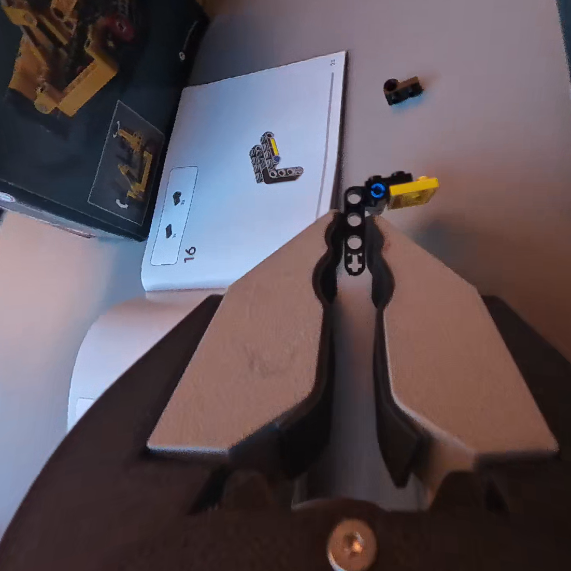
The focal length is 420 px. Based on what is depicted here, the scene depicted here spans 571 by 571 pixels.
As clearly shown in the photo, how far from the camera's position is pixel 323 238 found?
11.4 cm

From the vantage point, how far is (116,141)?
21.2 centimetres

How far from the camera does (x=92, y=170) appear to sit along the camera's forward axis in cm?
20.4

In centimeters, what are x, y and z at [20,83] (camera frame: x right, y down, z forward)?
(-9.8, -7.8, 17.4)

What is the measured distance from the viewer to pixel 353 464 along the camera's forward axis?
0.512ft

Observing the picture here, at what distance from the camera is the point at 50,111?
185 mm

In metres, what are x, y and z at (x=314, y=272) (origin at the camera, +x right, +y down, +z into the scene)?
(0.008, -0.003, 0.102)

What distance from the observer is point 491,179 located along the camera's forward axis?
15.1 cm

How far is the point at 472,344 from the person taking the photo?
0.256ft

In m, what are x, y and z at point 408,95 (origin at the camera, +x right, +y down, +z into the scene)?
(0.056, -0.085, 0.174)

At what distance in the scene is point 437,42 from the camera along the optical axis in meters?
0.17

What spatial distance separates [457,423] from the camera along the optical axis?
0.216 feet
